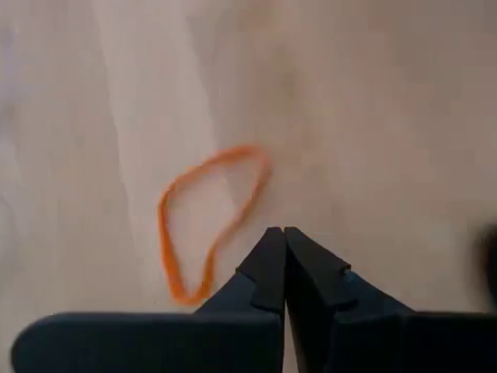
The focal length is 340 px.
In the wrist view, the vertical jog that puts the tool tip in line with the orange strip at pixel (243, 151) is 1.9 centimeters up.
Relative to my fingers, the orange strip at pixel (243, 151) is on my left.
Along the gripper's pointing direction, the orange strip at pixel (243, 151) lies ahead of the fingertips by 5.5 centimeters.
